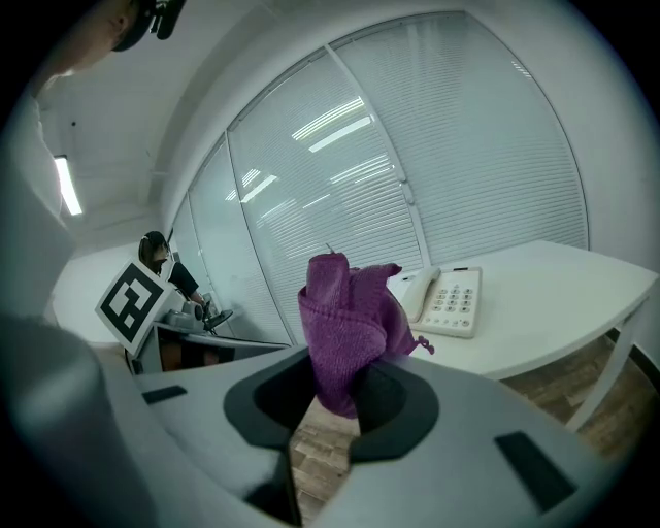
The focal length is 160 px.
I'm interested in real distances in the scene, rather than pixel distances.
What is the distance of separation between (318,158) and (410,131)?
0.496 metres

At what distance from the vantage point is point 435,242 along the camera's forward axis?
64.8 cm

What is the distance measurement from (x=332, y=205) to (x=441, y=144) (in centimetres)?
61.8

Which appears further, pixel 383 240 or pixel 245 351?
pixel 383 240

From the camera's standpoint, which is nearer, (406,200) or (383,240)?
(406,200)

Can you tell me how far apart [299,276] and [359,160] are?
2.555 ft

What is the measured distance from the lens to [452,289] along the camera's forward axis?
312 millimetres

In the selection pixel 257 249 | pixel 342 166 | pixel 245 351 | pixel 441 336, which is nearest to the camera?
pixel 245 351

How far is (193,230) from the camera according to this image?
1.608 m

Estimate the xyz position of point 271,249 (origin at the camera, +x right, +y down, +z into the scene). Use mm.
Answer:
(-412, -105, 1067)

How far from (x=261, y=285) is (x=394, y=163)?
121.9 centimetres

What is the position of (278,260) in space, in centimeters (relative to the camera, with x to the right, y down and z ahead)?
(-35.7, -2.4, 106.6)

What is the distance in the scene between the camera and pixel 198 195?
139.3 centimetres

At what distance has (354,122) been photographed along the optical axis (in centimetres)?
63.3

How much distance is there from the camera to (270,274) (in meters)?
1.142

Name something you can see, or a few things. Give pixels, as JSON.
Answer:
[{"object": "cloth", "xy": [345, 320]}]

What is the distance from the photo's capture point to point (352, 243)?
2.700 feet

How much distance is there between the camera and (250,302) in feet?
4.461
